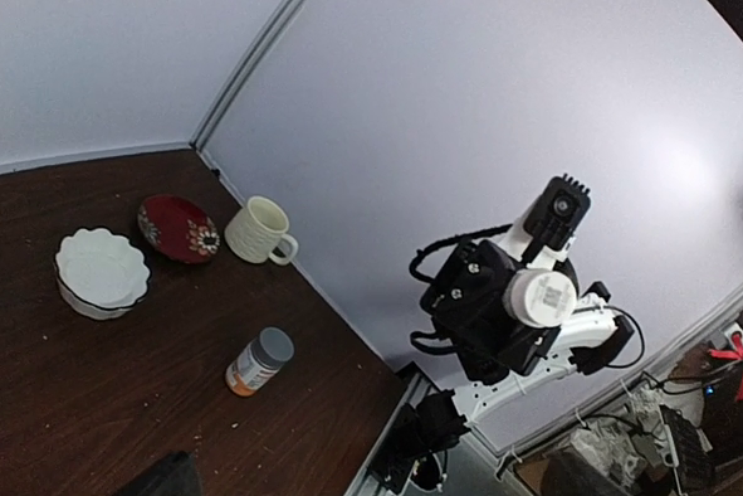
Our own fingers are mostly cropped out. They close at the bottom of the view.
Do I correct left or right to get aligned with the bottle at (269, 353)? Compared with the jaws, the bottle at (269, 353) is off to the left.
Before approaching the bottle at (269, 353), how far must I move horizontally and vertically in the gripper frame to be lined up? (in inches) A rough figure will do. The in-plane displacement from the gripper axis to the bottle at (269, 353) amounts to 5 inches to the left and 9 inches down.
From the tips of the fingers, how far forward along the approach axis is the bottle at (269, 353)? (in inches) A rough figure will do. The fingertips would come level with the bottle at (269, 353) after a forward move of 14 inches.
